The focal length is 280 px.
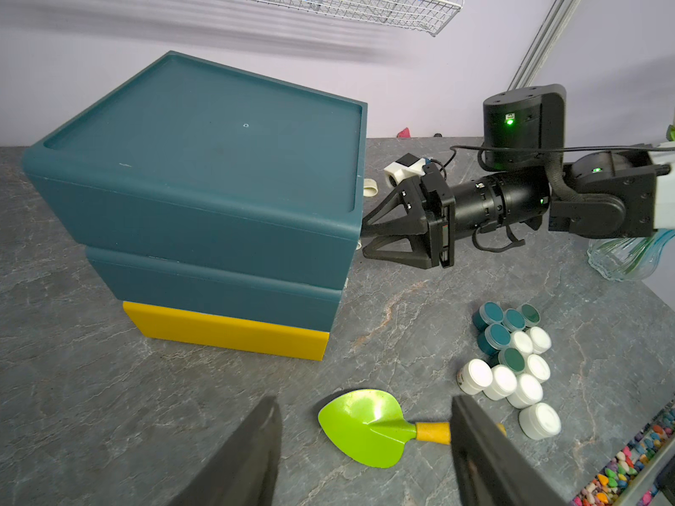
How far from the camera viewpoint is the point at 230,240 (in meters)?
0.209

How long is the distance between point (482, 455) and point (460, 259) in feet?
1.579

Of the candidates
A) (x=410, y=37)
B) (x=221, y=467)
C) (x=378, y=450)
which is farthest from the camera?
(x=410, y=37)

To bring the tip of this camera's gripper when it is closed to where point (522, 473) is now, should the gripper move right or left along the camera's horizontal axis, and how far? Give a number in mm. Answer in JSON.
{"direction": "right", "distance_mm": 32}

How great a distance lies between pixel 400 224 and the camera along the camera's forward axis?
0.937 feet

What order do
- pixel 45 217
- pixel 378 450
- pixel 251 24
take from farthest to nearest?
pixel 251 24
pixel 45 217
pixel 378 450

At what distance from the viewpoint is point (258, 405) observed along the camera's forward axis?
0.300 ft

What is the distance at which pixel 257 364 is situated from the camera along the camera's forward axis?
1.137 feet

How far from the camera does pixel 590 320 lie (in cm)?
47.3

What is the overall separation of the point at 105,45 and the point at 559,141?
625mm

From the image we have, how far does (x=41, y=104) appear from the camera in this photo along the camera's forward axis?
1.597 feet

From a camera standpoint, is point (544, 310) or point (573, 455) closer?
point (573, 455)

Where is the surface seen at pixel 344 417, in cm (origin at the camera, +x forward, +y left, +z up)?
(31.7, -0.9, -17.0)

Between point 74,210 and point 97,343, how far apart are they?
201mm

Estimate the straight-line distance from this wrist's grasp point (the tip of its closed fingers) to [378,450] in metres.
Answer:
0.262

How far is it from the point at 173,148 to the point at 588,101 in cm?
88.0

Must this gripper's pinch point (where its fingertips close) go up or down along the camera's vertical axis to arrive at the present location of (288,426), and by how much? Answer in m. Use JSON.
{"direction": "down", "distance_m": 0.125}

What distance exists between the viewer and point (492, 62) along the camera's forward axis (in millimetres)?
713

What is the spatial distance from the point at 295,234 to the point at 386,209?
0.418 ft

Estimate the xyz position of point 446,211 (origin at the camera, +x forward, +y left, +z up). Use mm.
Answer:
(272, -109, 39)

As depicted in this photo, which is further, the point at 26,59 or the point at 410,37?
the point at 410,37

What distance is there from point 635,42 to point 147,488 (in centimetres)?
104.3

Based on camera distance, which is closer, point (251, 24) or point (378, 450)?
point (378, 450)

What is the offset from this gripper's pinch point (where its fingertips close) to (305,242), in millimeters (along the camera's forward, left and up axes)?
(107, 30, 57)

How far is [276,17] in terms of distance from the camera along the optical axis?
1.647 feet

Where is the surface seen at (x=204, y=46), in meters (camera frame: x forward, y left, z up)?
(0.499, 0.223, 0.329)

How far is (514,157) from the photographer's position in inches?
10.04
